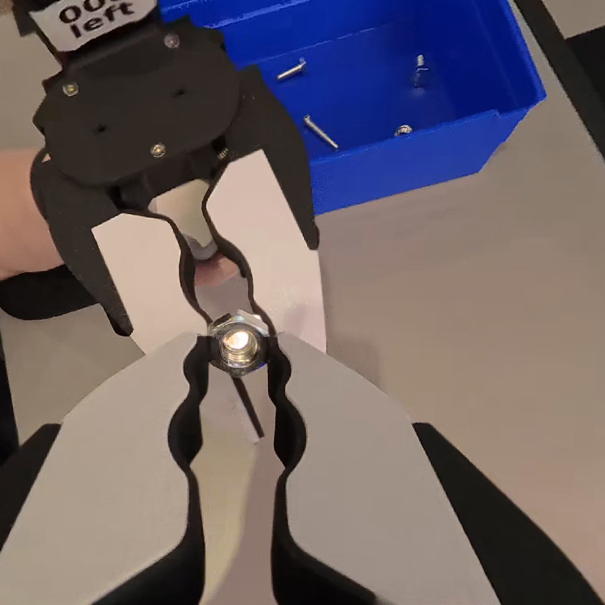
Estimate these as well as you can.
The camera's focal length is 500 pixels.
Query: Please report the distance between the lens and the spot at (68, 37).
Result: The camera is separated from the spot at (68, 37) by 175 mm.
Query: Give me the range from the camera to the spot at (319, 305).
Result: The z-distance from the camera to the spot at (319, 305) is 170 mm.
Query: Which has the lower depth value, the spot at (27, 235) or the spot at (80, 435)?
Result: For the spot at (27, 235) versus the spot at (80, 435), closer to the camera is the spot at (80, 435).
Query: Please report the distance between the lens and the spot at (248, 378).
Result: The estimated depth of the spot at (248, 378) from the camera is 434 mm.
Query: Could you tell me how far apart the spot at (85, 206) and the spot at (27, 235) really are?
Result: Taking depth into account, the spot at (85, 206) and the spot at (27, 235) are 227 mm apart.
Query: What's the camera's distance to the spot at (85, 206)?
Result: From the lens, the spot at (85, 206) is about 175 mm away.
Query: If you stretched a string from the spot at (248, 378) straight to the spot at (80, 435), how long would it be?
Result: Measured in 3D, the distance from the spot at (248, 378) to the spot at (80, 435) is 351 mm.
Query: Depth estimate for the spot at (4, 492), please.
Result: The camera's distance to the spot at (4, 492) comes out to 72 mm.
